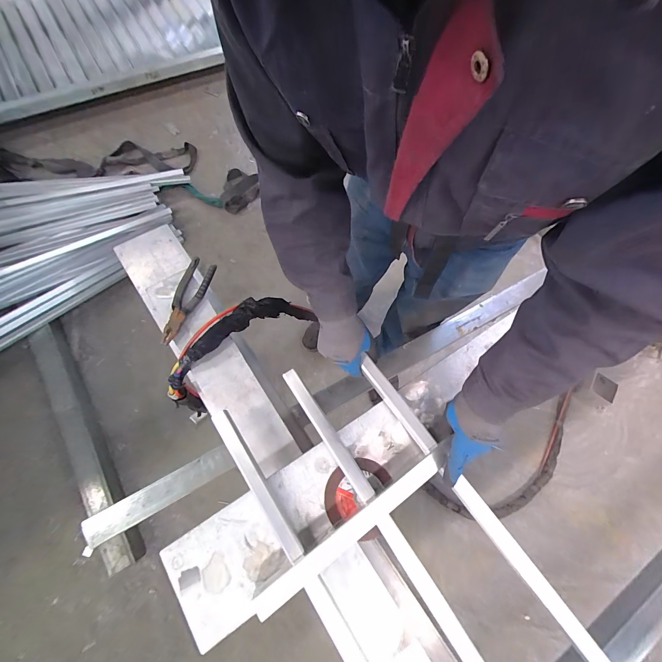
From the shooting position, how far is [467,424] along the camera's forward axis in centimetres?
47.7

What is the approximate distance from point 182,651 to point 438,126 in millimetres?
1558

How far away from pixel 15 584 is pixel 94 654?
14.30 inches

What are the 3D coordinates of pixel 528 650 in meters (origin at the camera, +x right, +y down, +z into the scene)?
(0.656, 1.059, 1.033)

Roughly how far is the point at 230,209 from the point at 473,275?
1.263 m

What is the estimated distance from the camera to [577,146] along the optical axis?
0.639 ft

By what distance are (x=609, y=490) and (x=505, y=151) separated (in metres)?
1.595

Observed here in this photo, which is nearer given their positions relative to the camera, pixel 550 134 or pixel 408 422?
pixel 550 134

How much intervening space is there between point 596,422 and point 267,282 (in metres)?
1.511

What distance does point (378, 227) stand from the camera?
0.666 metres

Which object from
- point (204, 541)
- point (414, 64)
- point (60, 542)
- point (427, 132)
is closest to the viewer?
point (414, 64)

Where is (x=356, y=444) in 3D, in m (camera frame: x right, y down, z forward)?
(0.045, 0.203, 0.555)

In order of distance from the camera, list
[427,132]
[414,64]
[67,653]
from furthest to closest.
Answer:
[67,653], [427,132], [414,64]

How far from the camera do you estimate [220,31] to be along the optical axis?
0.315 meters

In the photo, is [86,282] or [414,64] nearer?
[414,64]

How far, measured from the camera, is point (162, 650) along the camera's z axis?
1023 mm

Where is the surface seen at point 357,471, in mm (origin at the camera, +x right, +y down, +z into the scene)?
(43, 232, 517)

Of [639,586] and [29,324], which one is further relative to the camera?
[29,324]

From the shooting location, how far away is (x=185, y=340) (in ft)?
2.133

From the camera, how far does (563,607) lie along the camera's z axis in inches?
18.27

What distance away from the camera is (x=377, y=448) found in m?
0.557

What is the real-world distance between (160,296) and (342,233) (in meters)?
0.443

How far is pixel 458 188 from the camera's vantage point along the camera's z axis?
0.883 feet
